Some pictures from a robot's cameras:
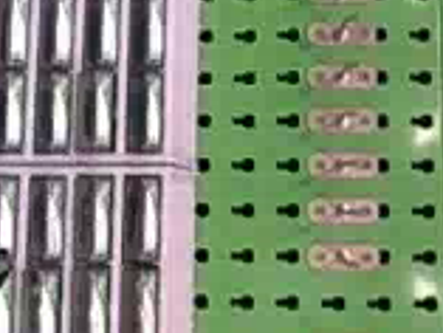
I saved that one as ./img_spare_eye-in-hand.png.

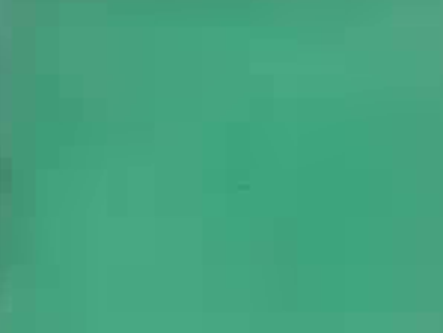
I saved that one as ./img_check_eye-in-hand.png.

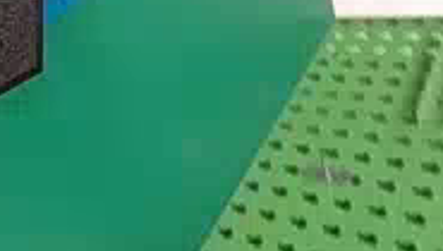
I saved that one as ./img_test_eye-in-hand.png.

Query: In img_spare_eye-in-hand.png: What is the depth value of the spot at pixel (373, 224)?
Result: 66.8 centimetres
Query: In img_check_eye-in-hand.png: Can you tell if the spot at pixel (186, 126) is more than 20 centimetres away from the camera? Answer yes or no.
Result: yes
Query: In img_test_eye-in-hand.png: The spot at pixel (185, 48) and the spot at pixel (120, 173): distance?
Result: 19.7 centimetres
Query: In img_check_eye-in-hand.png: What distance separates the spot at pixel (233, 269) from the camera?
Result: 33.2 centimetres
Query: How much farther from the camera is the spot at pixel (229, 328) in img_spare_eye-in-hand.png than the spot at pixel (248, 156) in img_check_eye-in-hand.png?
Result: 34.1 centimetres
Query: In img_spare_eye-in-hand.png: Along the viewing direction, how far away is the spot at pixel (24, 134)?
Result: 55.8 centimetres
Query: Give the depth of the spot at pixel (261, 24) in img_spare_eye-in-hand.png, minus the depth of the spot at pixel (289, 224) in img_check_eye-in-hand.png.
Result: 34.7 centimetres
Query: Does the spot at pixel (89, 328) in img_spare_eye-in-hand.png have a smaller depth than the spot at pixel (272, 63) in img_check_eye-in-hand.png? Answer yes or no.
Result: no
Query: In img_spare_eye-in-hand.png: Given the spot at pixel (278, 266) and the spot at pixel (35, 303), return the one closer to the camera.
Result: the spot at pixel (35, 303)
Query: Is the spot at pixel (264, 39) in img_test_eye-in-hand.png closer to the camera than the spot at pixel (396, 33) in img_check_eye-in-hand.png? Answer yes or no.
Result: no
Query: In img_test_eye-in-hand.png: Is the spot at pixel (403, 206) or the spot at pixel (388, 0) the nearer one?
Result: the spot at pixel (403, 206)
